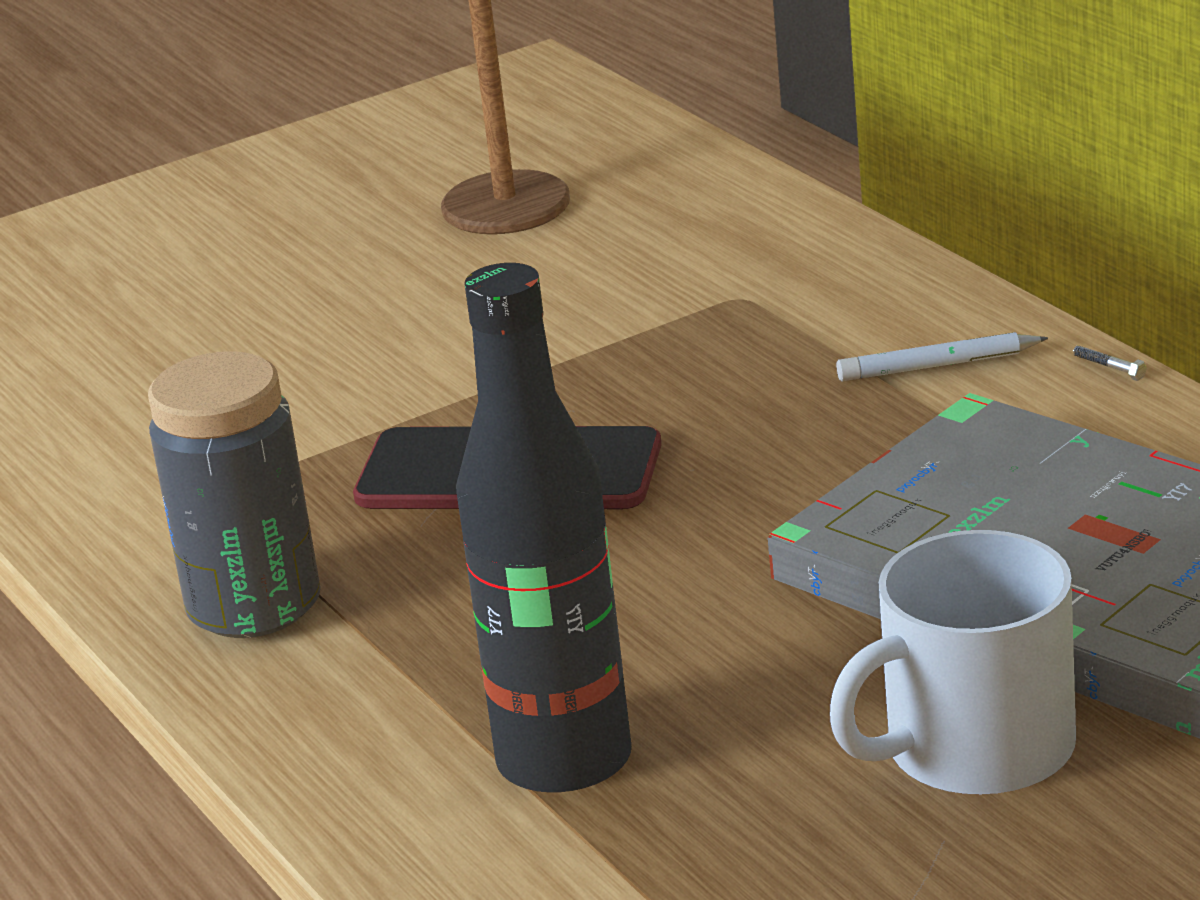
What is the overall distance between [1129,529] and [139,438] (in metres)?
0.541

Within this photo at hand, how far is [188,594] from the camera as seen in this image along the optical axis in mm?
1434

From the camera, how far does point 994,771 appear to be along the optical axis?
1268 mm

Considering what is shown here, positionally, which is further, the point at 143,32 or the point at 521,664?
the point at 143,32

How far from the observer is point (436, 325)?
1.706m

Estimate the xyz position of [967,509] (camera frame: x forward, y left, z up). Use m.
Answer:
(1.427, -0.172, -0.028)

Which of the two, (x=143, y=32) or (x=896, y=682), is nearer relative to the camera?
(x=896, y=682)

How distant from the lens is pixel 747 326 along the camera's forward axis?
1662 mm

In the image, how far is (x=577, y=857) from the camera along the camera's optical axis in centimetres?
126.8

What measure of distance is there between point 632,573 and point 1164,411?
294mm

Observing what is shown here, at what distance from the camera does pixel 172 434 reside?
1.389 meters

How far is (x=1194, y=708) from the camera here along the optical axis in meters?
1.287

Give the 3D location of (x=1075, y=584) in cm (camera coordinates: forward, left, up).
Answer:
(136.2, -21.2, -6.0)

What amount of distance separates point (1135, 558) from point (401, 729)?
339mm

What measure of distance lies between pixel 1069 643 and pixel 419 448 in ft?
1.382

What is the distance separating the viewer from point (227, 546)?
140.6 cm

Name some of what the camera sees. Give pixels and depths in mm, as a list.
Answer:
- mug (970, 679): 1246 mm
- jar (233, 494): 1393 mm

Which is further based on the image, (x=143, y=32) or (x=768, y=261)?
(x=143, y=32)
